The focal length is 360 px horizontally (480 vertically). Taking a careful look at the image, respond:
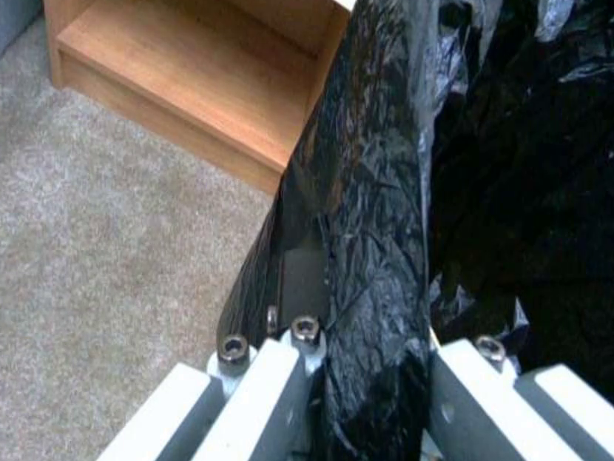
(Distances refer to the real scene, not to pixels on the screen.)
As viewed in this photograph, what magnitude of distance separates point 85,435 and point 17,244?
19.6 cm

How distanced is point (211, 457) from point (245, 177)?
56.9 cm

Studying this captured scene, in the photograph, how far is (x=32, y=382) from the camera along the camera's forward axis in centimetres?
36.6

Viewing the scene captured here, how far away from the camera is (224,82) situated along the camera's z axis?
0.614 m

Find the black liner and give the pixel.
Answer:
(368, 223)

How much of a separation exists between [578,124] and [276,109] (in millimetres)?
500

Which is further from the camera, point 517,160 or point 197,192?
point 197,192

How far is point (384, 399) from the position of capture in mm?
79

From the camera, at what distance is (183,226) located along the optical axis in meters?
0.530

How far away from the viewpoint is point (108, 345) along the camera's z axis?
0.413 meters

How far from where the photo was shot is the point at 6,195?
441mm

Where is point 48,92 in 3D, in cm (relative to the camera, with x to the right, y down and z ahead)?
(-39.0, -15.6, 53.9)

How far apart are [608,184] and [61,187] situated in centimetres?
56.6

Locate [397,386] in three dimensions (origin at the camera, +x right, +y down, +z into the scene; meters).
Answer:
(0.020, 0.026, 0.079)

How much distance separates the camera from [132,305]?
446mm

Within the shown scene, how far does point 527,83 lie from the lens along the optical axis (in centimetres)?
18.0

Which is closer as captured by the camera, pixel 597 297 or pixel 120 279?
pixel 597 297
